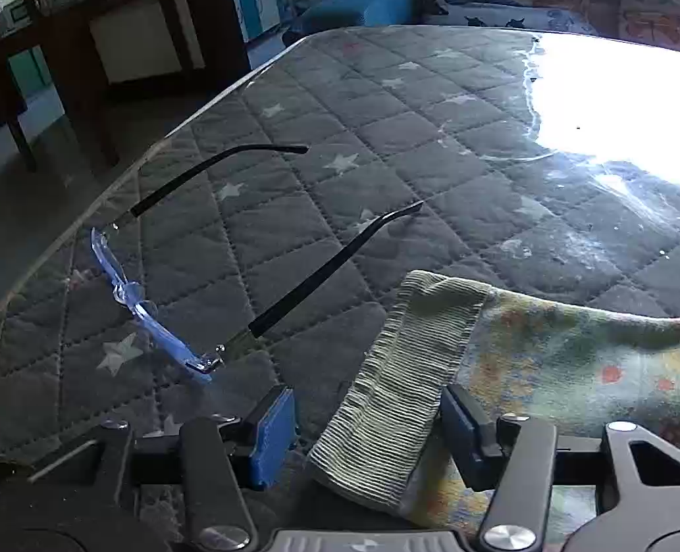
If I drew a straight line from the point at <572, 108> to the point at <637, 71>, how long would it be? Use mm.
139

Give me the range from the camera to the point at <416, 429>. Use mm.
163

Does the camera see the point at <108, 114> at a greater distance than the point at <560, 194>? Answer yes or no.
yes

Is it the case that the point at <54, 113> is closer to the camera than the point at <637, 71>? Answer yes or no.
no

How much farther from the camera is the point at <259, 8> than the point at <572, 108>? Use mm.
2656

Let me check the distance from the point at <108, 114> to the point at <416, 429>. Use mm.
3048

